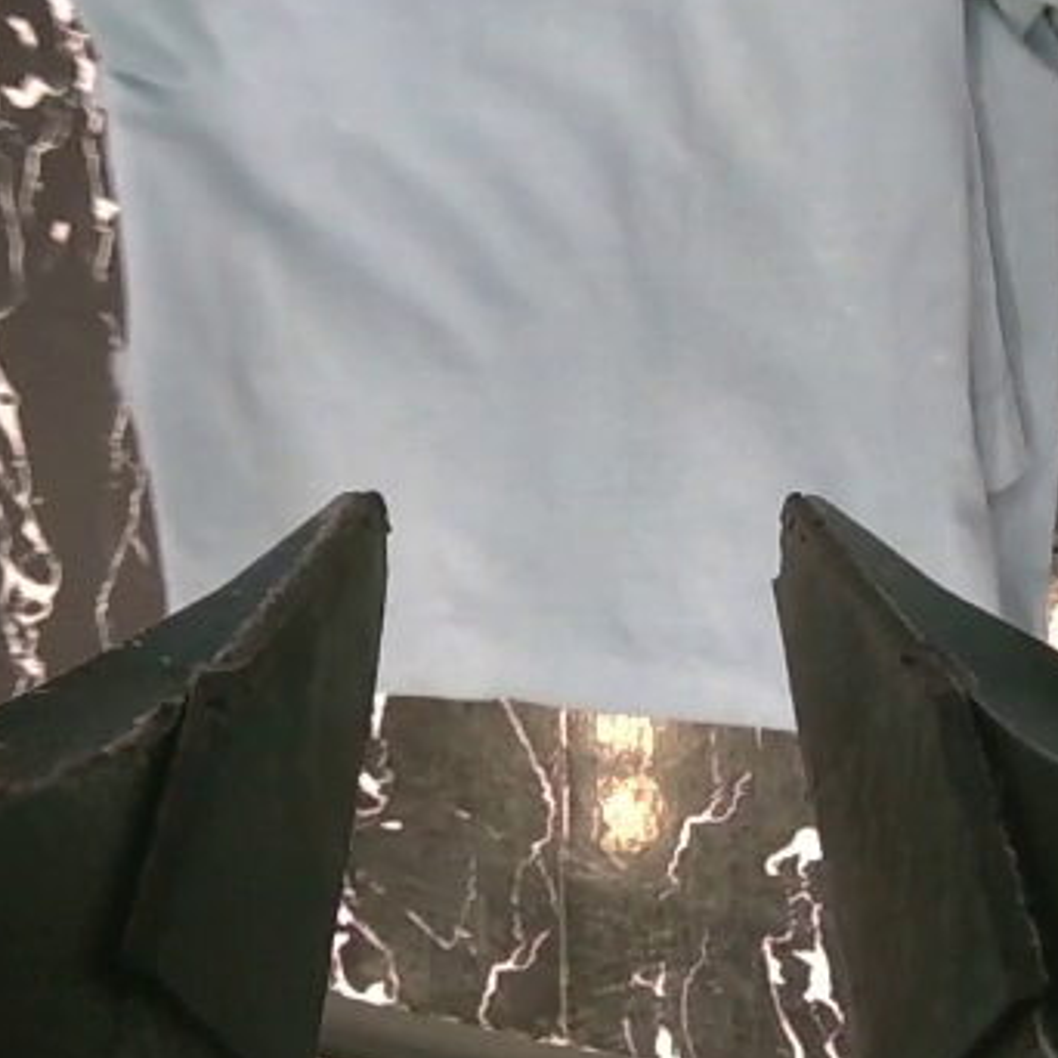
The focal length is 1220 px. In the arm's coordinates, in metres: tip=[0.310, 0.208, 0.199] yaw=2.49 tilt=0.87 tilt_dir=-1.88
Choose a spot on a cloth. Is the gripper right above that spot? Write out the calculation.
Cloth: at (567, 171)
Where the gripper would land: (830, 403)
Offset right in the picture ≈ -0.065 m
Offset up in the picture ≈ 0.059 m
Picture right, in the arm's axes = (cos(yaw), sin(yaw)) = (cos(2.49), sin(2.49)) = (-0.795, 0.606)
Picture up, in the arm's axes = (-sin(yaw), cos(yaw)) = (-0.606, -0.795)
Move = offset right × picture right + offset up × picture up = -0.065 × (-0.795, 0.606) + 0.059 × (-0.606, -0.795) = (0.016, -0.086) m
New position = tip + move = (0.310, 0.208) + (0.016, -0.086) = (0.326, 0.122) m
Distance to move = √(0.016² + (-0.086)²) = 0.087 m
Lined up (within 0.02 m)? 0.087 ≥ 0.02, so no
